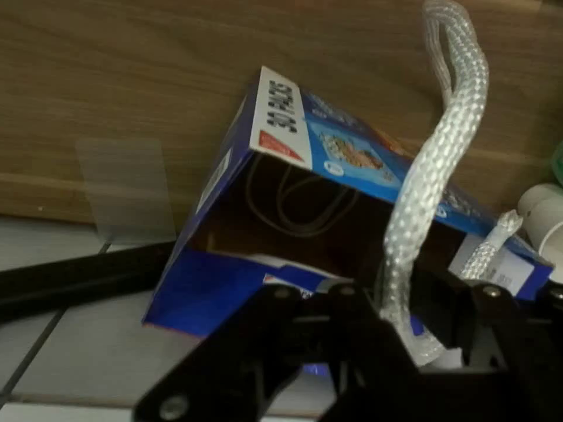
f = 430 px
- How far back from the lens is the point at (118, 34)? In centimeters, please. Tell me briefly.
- The distance from the camera to the point at (118, 34) is 45 cm.
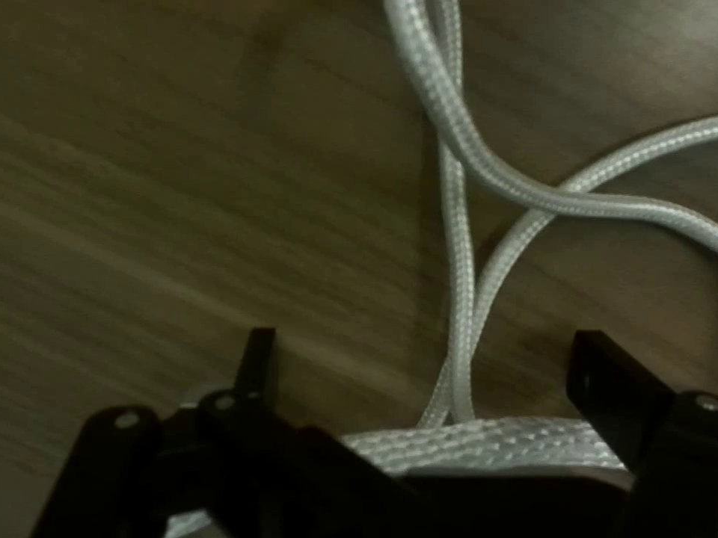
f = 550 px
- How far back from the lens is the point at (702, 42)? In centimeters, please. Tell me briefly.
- The distance from the camera to the point at (702, 42) is 15 cm.
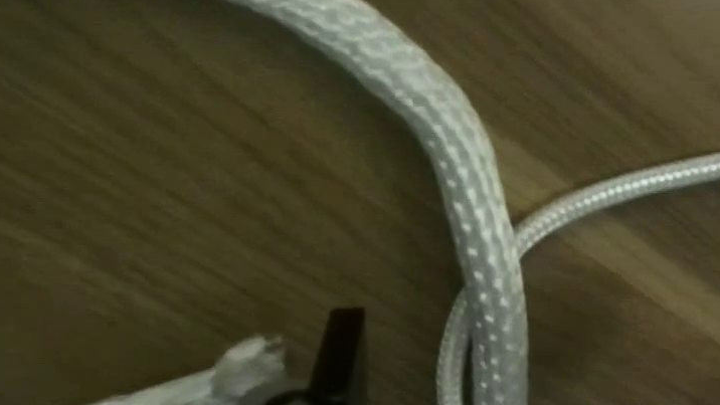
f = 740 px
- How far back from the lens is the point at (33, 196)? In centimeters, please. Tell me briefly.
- The distance from the camera to the point at (33, 196) is 17 cm.
